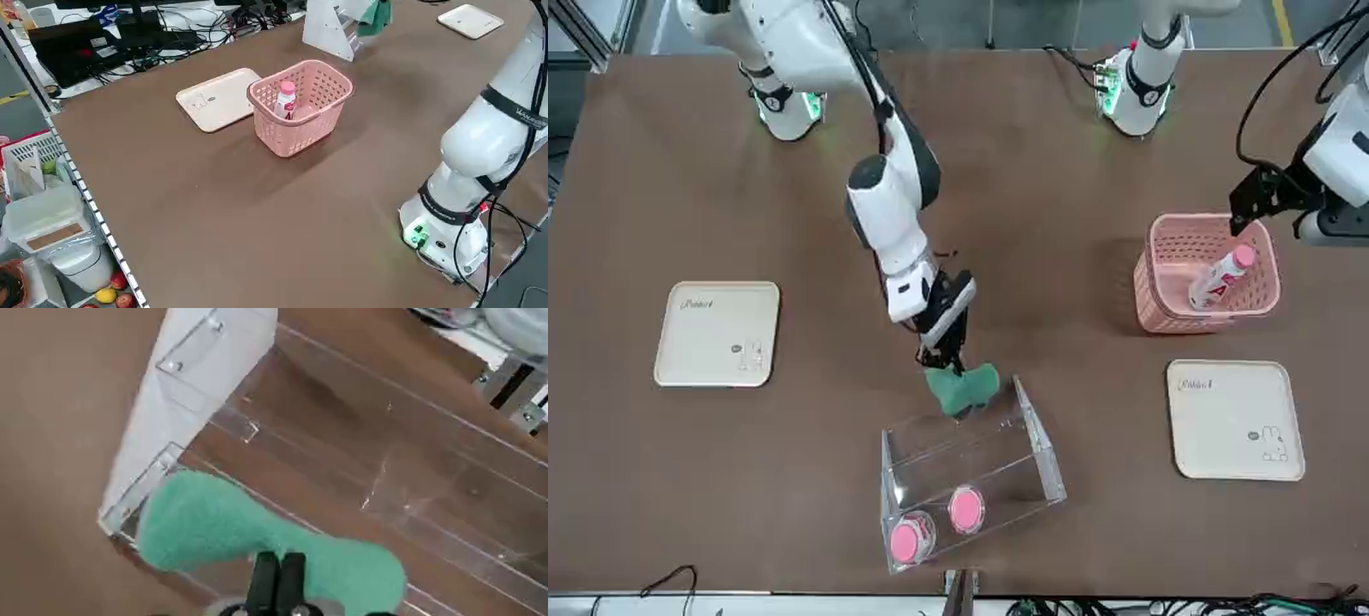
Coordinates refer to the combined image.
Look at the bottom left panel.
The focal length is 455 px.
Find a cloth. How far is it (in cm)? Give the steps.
Location: (241, 533)
Opposite edges: (142, 509), (405, 585)
Size in the image = √((405 - 142)² + (585 - 509)²) = 274 px
True size ≈ 10.4 cm
Depth = focal length × true size / size in the image = 455 × 10.4 / 274 = 17.3 cm
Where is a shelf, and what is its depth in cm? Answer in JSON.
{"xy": [402, 466], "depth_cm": 40.9}
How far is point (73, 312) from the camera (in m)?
0.451
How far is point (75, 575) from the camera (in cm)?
32.2
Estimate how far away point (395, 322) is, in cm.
50.1
